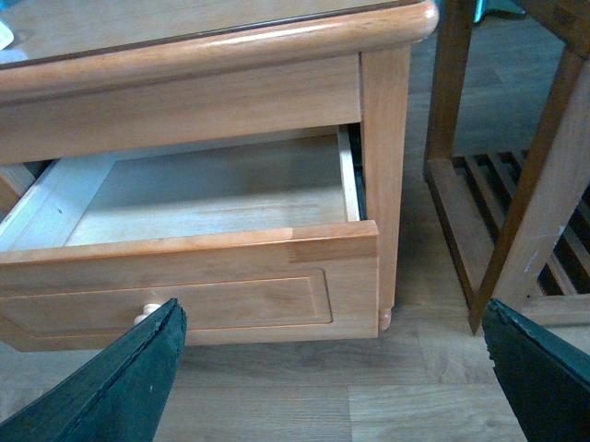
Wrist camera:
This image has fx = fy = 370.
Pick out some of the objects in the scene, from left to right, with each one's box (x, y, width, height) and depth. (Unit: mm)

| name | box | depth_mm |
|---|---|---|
| wooden cabinet with drawer | [0, 0, 437, 351] | 472 |
| wooden slatted rack | [425, 0, 165, 332] | 402 |

